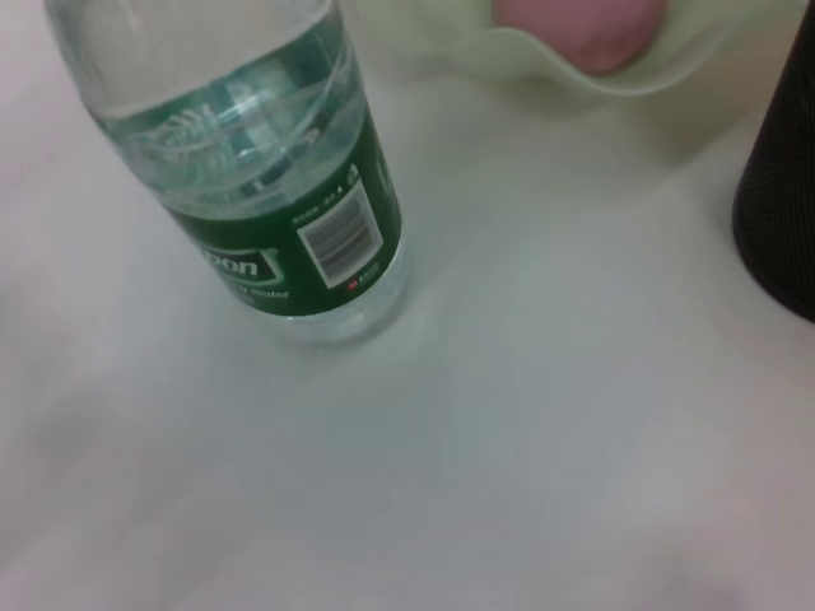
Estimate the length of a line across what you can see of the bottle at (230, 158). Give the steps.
True size ≈ 5.6 cm
Edges: (144, 184), (370, 118)
Apparent size = √((370 - 144)² + (184 - 118)²) = 235 px
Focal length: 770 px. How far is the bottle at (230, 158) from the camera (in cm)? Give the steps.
Distance from the camera = focal length × true size / apparent size = 770 × 5.6 / 235 = 18.3 cm
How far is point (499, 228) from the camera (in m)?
0.27
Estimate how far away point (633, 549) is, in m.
0.21
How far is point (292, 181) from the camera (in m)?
0.18
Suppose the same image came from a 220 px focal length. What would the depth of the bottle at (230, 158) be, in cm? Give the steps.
Distance from the camera = focal length × true size / apparent size = 220 × 5.6 / 235 = 5.2 cm
